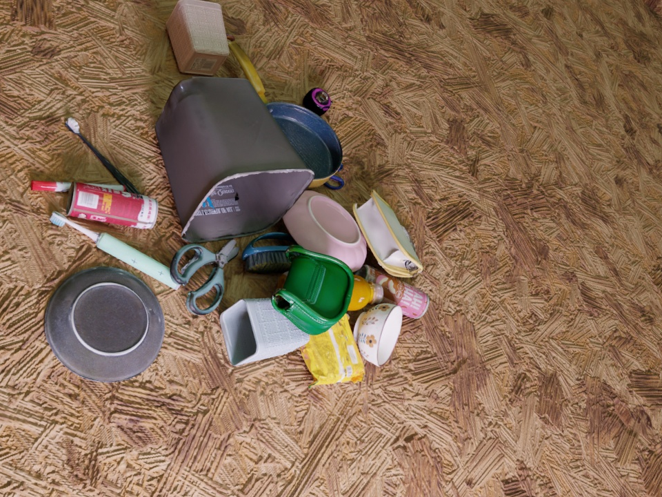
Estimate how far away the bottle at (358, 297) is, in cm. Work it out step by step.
Edge pixels: (286, 272), (379, 302)
Physical span parallel to the image plane ≈ 17.3 cm
Span in pixels = √((379 - 286)² + (302 - 272)²) = 98 px
Focal length ≈ 630 px
Depth = focal length × physical span / span in pixels = 630 × 17.3 / 98 = 111.2 cm
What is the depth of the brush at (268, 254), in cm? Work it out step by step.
Edge pixels: (248, 244), (295, 244)
Physical span parallel to the image plane ≈ 8.4 cm
Span in pixels = 295 - 248 = 47 px
Depth = focal length × physical span / span in pixels = 630 × 8.4 / 47 = 112.6 cm
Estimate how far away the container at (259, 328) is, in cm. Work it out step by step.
Edge pixels: (227, 355), (308, 334)
Physical span parallel to the image plane ≈ 13.6 cm
Span in pixels = √((308 - 227)² + (355 - 334)²) = 84 px
Depth = focal length × physical span / span in pixels = 630 × 13.6 / 84 = 102.0 cm
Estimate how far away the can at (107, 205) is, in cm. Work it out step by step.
Edge pixels: (70, 198), (157, 214)
Physical span parallel to the image plane ≈ 13.9 cm
Span in pixels = √((157 - 70)² + (214 - 198)²) = 88 px
Depth = focal length × physical span / span in pixels = 630 × 13.9 / 88 = 99.5 cm
